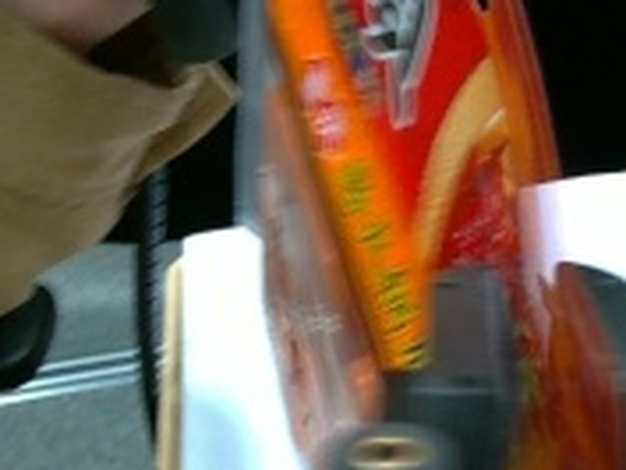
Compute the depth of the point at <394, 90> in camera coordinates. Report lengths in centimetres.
approx. 14.6 cm
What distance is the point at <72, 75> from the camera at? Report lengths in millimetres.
approx. 281 mm
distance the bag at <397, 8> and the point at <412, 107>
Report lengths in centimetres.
approx. 1.8 cm
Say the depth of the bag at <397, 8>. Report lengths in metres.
approx. 0.139 m
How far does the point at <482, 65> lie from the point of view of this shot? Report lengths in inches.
approx. 4.6 in
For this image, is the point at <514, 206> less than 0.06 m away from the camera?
no
